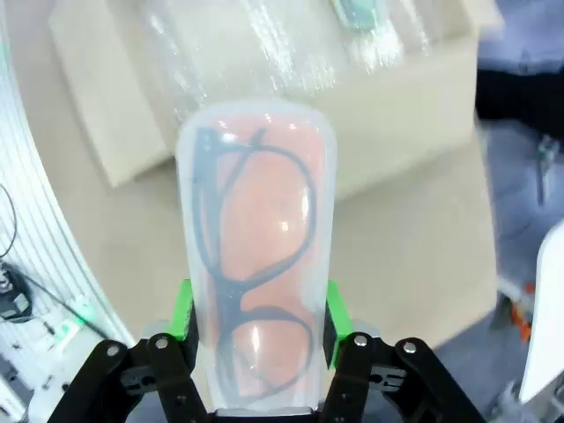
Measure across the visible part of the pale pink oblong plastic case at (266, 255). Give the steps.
Physical size ≈ 5.7 cm
Edges: (188, 255), (330, 255)
Size in pixels = 330 - 188 = 142 px
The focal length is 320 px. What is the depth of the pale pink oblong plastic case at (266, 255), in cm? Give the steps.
Distance from the camera = focal length * physical size / size in pixels = 320 * 5.7 / 142 = 12.8 cm
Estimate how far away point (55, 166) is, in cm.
35.5
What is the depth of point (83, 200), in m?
0.372
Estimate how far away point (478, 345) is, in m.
1.708
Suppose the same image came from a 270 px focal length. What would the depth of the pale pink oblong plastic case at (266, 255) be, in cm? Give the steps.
Distance from the camera = focal length * physical size / size in pixels = 270 * 5.7 / 142 = 10.8 cm
